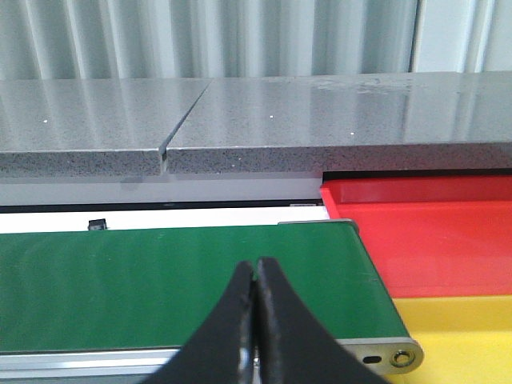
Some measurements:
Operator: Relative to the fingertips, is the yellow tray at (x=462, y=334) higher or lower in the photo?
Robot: lower
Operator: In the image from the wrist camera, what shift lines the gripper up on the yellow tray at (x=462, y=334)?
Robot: 17 centimeters to the right / 17 centimeters down
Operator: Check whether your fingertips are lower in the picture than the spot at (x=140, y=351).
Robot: no
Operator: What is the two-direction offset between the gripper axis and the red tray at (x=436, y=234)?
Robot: 22 centimeters to the right / 16 centimeters down
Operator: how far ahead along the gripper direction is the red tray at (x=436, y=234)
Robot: 34 centimeters
